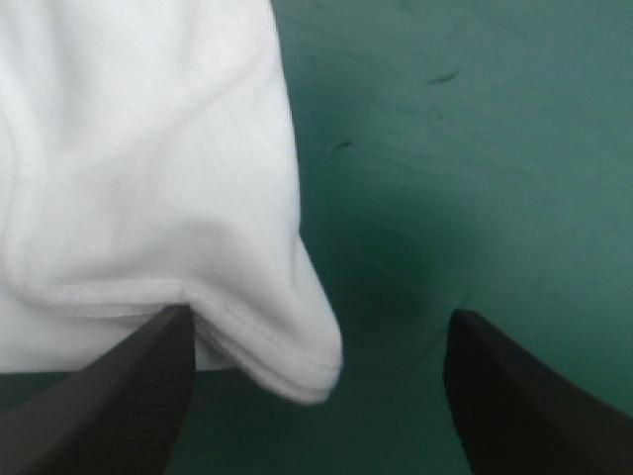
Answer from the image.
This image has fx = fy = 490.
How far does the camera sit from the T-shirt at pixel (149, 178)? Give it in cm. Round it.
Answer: I'd say 12 cm.
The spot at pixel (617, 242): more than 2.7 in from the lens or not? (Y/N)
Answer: Y
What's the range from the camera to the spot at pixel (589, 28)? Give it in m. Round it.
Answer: About 0.13 m from the camera.
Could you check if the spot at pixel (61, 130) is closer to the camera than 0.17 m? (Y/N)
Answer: Y
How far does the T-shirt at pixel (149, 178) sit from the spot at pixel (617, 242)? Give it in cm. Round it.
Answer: Estimated: 13 cm.
